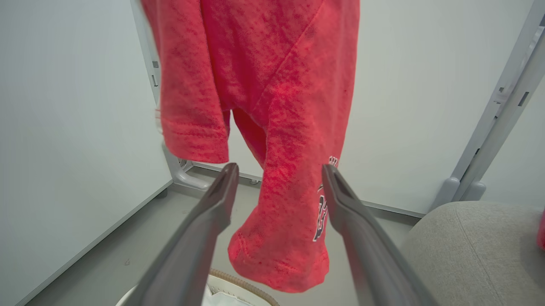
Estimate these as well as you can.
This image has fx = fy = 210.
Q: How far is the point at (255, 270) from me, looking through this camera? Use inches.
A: 5.2 inches
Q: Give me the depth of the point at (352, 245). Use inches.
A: 2.8 inches
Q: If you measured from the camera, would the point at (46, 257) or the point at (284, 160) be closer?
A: the point at (284, 160)
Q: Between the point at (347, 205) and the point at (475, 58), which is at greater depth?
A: the point at (475, 58)
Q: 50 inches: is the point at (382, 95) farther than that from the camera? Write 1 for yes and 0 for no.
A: 0
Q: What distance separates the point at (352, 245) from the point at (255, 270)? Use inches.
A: 3.3 inches
